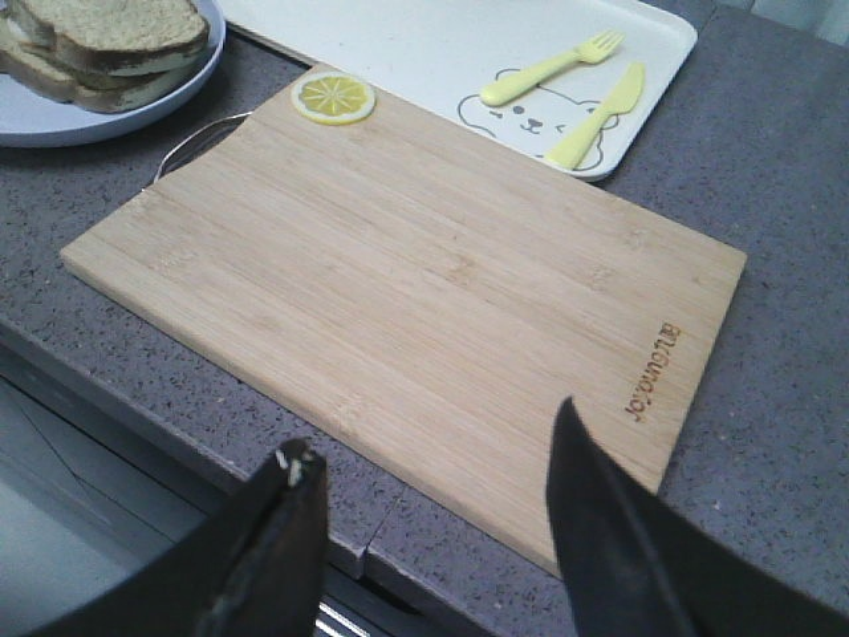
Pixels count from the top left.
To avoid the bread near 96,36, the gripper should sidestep right.
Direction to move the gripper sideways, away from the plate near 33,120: right.
